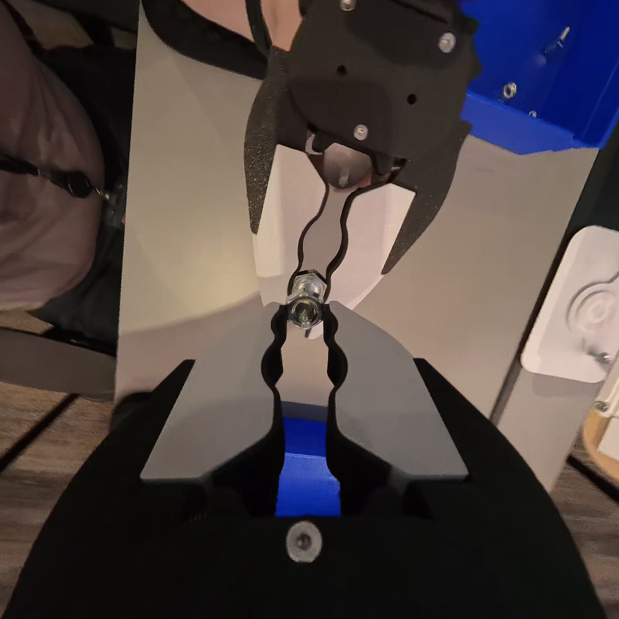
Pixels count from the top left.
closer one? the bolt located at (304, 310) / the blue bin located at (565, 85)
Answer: bolt
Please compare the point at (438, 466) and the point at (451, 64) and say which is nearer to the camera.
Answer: point at (438, 466)
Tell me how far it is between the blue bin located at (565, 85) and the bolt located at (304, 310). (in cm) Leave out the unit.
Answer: 46.7
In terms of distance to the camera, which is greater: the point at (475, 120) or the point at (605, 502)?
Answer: point at (605, 502)
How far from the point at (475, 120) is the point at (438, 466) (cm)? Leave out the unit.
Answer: 40.4
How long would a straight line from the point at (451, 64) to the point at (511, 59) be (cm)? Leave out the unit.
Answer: 37.7
